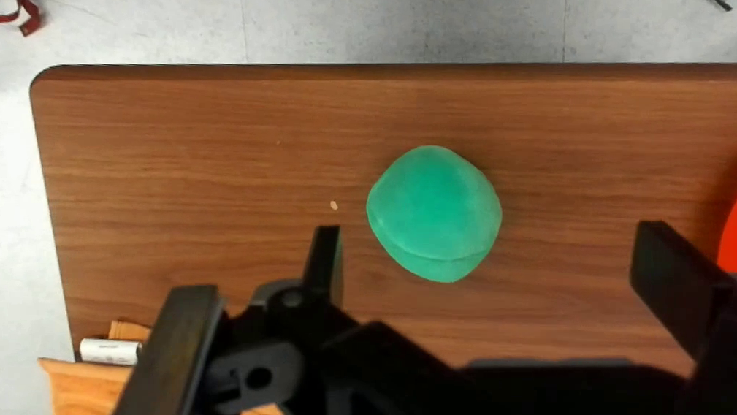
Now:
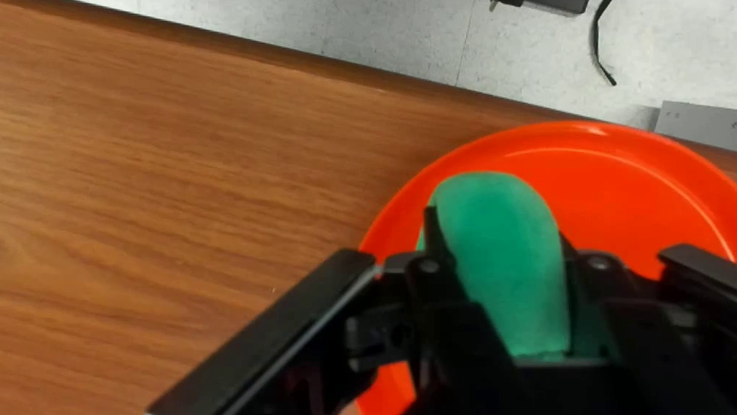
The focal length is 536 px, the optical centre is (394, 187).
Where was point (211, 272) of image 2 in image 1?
[569, 265]
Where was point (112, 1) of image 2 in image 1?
[221, 45]
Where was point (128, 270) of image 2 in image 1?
[495, 277]
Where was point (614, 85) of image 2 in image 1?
[729, 10]
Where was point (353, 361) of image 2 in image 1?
on the gripper
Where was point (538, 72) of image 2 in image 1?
[645, 16]
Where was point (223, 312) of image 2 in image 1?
[584, 296]
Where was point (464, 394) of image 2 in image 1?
on the gripper
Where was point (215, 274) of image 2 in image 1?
[572, 266]
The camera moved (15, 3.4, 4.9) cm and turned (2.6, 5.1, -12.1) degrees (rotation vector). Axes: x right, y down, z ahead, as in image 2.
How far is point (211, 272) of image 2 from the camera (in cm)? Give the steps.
Match in image 1: (569, 265)
Lens distortion: small
Corrected for the turn = (569, 265) rotated by (-2.6, -5.1, 12.1) degrees = (497, 317)
Parallax in x = 497 − 211 = 286 px
Pixels from centre = 497 − 394 = 103 px
Depth = (focal length × move right − pixels from centre × move ahead) ÷ parallax = (536 × 15 − 103 × 4.9) ÷ 286 = (8040 − 504.7) ÷ 286 = 7535.3 ÷ 286 = 26.3 cm
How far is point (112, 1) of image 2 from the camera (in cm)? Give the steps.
Match in image 1: (221, 45)
Lens distortion: small
Corrected for the turn = (221, 45) rotated by (-2.6, -5.1, 12.1) degrees = (202, 28)
Parallax in x = 202 − 112 = 90 px
Pixels from centre = 202 − 394 = -192 px
Depth = (focal length × move right − pixels from centre × move ahead) ÷ parallax = (536 × 15 − (-192) × 4.9) ÷ 90 = (8040 − (-940.8)) ÷ 90 = 8980.8 ÷ 90 = 99.8 cm
